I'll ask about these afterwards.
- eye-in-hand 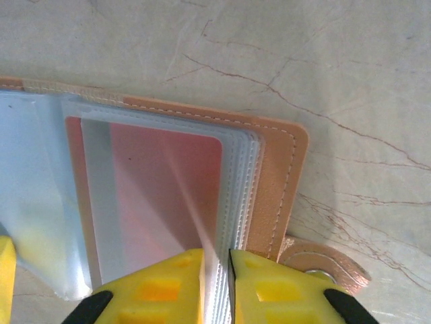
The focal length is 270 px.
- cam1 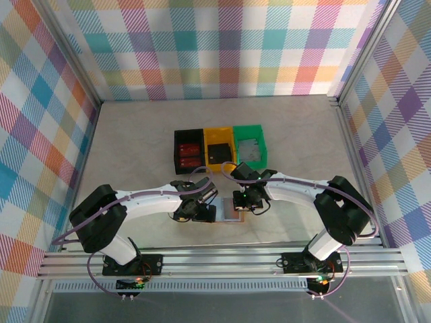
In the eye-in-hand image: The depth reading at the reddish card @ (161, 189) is 4 inches.
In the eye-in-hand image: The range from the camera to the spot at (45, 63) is 4 inches.
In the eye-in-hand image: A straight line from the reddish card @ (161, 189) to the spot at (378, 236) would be 3 inches long.
